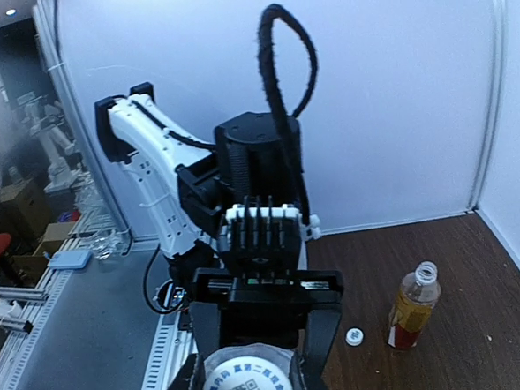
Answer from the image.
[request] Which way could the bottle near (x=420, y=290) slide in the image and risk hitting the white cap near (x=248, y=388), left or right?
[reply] Left
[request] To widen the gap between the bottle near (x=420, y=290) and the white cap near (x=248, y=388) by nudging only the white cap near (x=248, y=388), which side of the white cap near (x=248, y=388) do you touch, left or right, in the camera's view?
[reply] Right
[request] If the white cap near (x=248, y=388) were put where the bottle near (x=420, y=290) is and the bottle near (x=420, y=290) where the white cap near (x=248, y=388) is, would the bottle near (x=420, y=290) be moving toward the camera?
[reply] Yes
